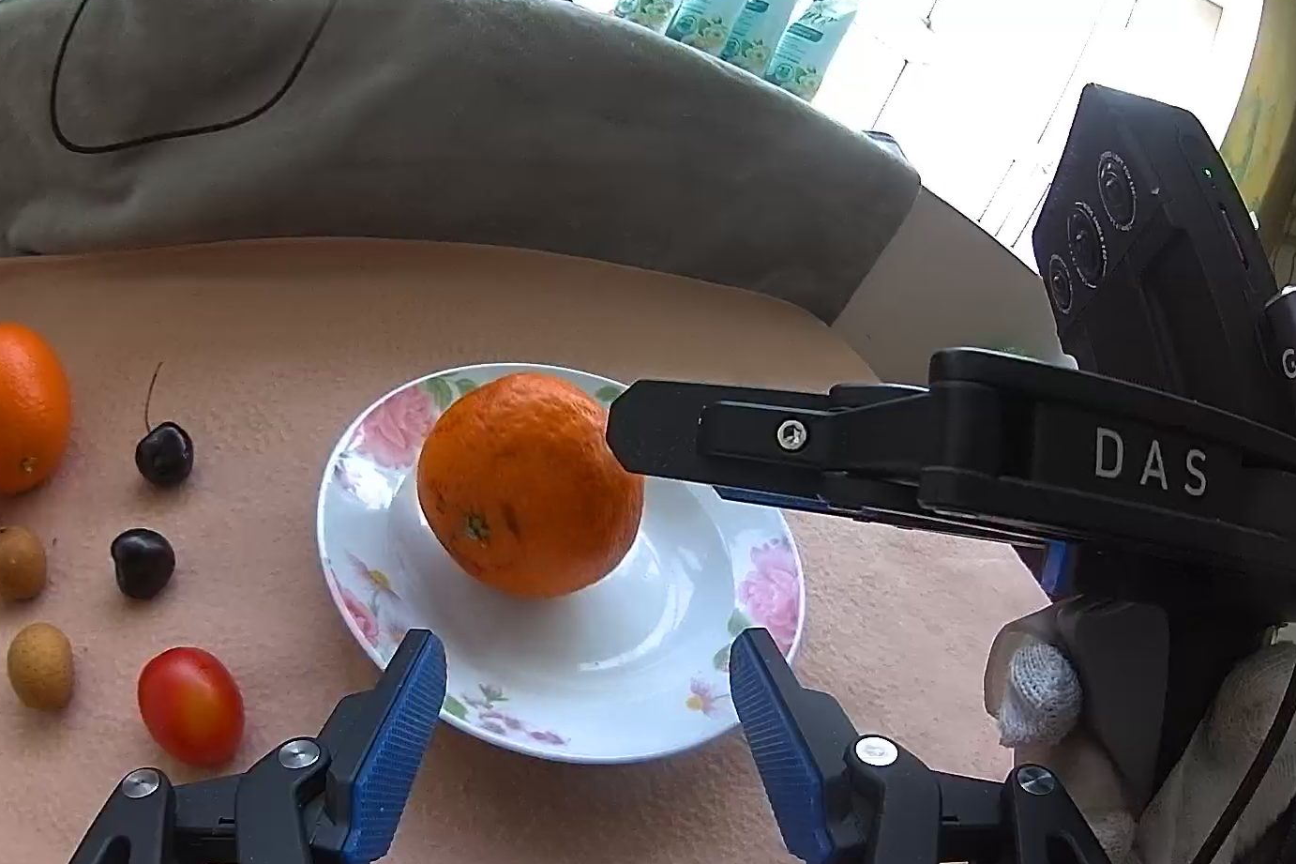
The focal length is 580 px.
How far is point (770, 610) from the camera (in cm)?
20.4
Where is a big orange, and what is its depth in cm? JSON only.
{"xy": [525, 495], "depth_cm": 15.3}
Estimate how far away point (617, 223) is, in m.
0.382
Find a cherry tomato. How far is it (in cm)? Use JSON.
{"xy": [187, 689], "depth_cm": 11.8}
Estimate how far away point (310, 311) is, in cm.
27.9
